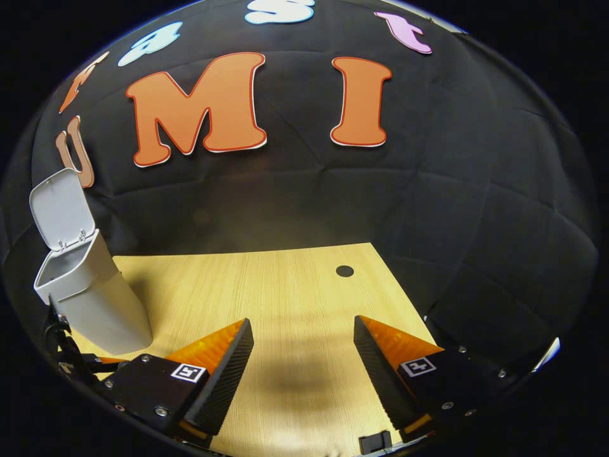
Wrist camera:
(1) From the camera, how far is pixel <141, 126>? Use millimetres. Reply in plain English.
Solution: 312 millimetres or so.
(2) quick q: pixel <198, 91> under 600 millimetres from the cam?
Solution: yes
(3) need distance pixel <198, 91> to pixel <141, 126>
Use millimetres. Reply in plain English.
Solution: roughly 178 millimetres
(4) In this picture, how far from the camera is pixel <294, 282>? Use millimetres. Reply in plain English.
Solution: Looks like 535 millimetres.
